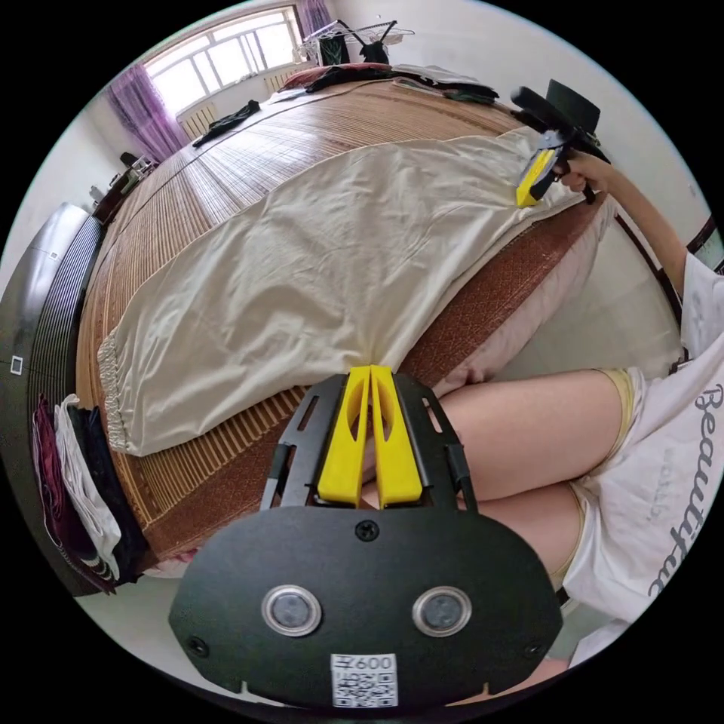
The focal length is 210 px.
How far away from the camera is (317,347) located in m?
0.239

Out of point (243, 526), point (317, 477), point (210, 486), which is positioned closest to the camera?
point (243, 526)

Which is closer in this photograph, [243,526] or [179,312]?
[243,526]

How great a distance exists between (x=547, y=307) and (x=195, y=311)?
56.3 centimetres

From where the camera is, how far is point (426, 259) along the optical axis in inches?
9.85

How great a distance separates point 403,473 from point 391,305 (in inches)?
7.88

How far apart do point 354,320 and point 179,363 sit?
251 millimetres

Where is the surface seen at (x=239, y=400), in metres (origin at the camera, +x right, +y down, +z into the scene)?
(-0.151, 0.037, 0.228)

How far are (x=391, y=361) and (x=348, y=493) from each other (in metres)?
0.174

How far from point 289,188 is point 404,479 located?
47.7 cm

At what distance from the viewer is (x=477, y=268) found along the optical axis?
249mm

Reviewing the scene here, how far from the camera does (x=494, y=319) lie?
0.239m

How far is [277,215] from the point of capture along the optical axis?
0.292m

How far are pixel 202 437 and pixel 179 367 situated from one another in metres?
0.101

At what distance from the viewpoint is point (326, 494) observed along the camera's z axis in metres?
0.062

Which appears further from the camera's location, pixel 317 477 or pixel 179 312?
pixel 179 312

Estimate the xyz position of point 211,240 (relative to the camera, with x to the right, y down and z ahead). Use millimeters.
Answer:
(-277, -231, 281)

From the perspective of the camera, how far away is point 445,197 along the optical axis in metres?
0.271

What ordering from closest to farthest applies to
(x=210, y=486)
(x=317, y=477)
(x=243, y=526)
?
(x=243, y=526) < (x=317, y=477) < (x=210, y=486)

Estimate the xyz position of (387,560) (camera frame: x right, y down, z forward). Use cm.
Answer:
(0.5, 4.7, 3.9)

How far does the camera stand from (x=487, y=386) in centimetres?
24.8

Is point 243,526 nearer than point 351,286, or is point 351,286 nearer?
point 243,526

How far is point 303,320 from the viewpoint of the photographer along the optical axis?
247mm
